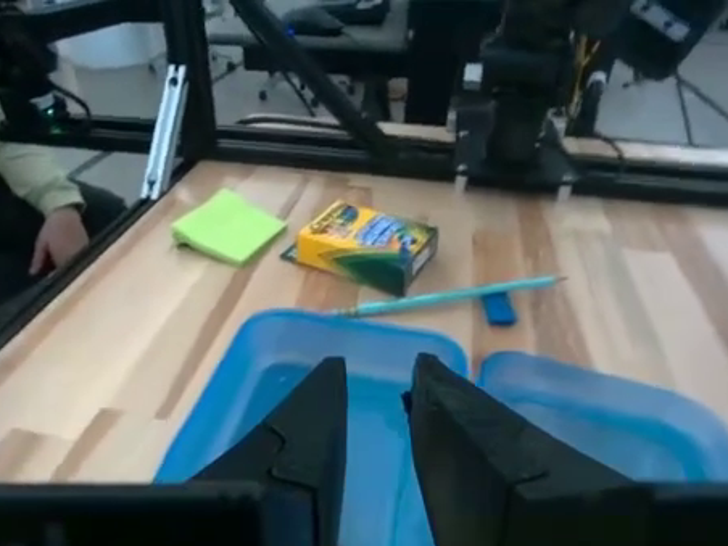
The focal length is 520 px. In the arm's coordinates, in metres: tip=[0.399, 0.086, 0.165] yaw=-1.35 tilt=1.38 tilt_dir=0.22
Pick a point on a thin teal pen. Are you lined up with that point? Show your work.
Thin teal pen: pixel (372, 308)
Going straight down, the gripper lands: below the image
Gap right in the image: about 0.023 m
Gap up in the image: about 0.245 m
Image right, in the arm's axes = (cos(yaw), sin(yaw)) = (cos(-1.35), sin(-1.35)) = (0.219, -0.976)
Image up, in the arm's axes = (-sin(yaw), cos(yaw)) = (0.976, 0.219)
Move = gap right * image right + gap up * image up = 0.023 * (0.219, -0.976) + 0.245 * (0.976, 0.219) = (0.244, 0.031) m
Target = tip + move = (0.399, 0.086) + (0.244, 0.031) = (0.643, 0.117) m
Length of the move = sqrt(0.244^2 + 0.031^2) = 0.246 m
Lined up (within 0.02 m)? 0.246 >= 0.02, so no
